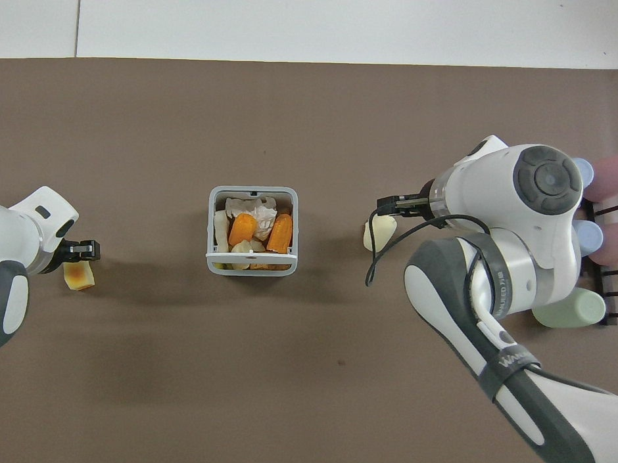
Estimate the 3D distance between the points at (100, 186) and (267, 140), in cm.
34.3
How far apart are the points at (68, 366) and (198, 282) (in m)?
0.28
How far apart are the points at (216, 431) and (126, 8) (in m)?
0.87
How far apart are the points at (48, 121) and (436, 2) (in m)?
0.85
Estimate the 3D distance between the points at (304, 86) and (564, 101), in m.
0.54
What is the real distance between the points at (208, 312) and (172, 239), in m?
0.16
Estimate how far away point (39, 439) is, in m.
0.81
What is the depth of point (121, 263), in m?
0.87
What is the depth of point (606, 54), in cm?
94.0
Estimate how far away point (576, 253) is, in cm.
47.8
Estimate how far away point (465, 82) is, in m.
0.93
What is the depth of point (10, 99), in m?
0.92
